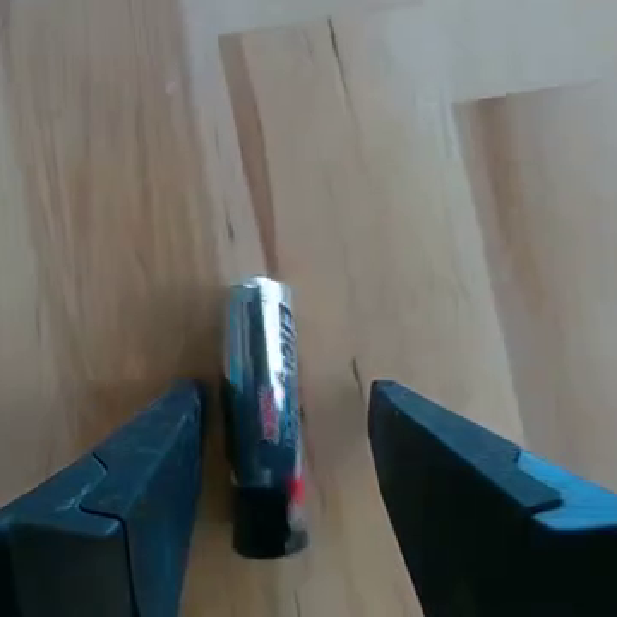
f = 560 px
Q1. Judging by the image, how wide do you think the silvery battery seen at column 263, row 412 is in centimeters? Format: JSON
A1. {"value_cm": 1.4}

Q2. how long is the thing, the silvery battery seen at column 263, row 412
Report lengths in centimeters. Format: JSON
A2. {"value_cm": 5.2}

